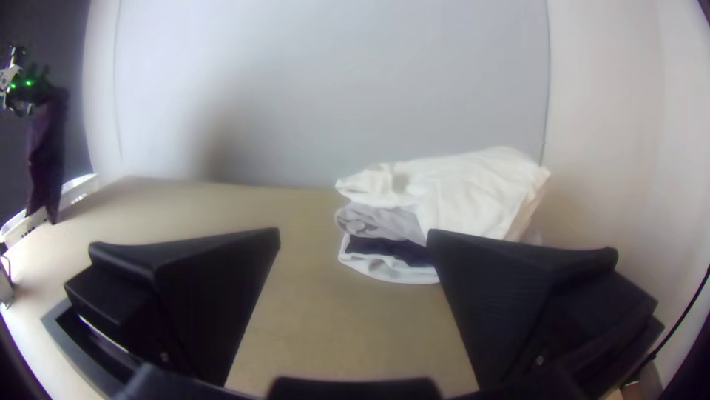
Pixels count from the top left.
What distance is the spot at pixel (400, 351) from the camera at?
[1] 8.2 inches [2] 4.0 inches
[1] 8.2 inches
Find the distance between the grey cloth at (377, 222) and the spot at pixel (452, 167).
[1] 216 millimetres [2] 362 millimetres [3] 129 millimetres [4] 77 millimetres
[3] 129 millimetres
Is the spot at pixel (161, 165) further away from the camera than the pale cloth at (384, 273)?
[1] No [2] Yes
[2] Yes
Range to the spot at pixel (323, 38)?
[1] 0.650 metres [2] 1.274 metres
[1] 0.650 metres
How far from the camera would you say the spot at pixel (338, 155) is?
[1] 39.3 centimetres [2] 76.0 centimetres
[2] 76.0 centimetres
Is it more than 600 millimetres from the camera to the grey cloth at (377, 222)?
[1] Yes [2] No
[2] No
